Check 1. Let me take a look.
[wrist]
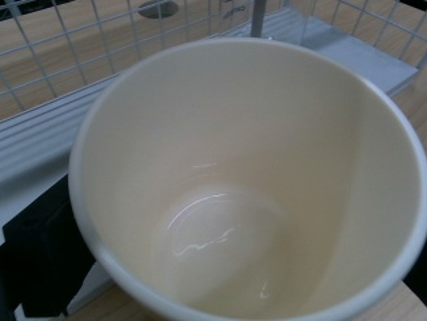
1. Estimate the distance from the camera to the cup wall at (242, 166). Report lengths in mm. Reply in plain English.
The camera sees the cup wall at (242, 166) at a depth of 133 mm.
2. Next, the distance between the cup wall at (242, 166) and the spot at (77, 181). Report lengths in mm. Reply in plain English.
The segment joining the cup wall at (242, 166) and the spot at (77, 181) has a length of 82 mm.
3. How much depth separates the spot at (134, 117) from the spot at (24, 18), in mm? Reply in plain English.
Along the viewing axis, the spot at (24, 18) lies beyond the spot at (134, 117) by 243 mm.
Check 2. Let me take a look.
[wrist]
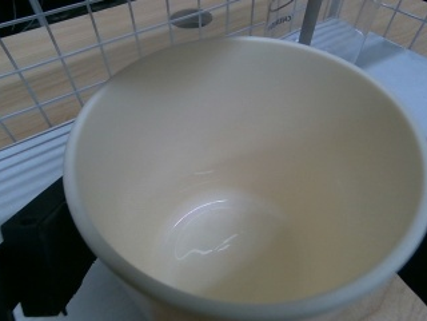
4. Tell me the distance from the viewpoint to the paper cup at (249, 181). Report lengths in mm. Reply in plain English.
The paper cup at (249, 181) lies at roughly 135 mm from the camera.
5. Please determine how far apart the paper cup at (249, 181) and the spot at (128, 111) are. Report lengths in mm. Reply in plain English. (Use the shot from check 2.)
Measured in 3D, the distance from the paper cup at (249, 181) to the spot at (128, 111) is 67 mm.
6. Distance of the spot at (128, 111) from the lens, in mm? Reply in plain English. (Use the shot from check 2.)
The spot at (128, 111) appears at a camera distance of 90 mm.
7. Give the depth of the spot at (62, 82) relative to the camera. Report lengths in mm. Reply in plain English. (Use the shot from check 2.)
Along the camera's viewing axis, the spot at (62, 82) is 258 mm out.
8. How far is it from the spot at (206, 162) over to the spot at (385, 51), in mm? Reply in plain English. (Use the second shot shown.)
distance from the spot at (206, 162) to the spot at (385, 51) is roughly 223 mm
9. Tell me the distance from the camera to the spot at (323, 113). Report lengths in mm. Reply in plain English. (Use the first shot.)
The depth of the spot at (323, 113) is 98 mm.
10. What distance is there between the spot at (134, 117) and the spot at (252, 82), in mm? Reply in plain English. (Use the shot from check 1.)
The direct distance between the spot at (134, 117) and the spot at (252, 82) works out to 42 mm.
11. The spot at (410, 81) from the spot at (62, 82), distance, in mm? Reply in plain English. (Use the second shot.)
The spot at (410, 81) and the spot at (62, 82) sit about 293 mm from each other.
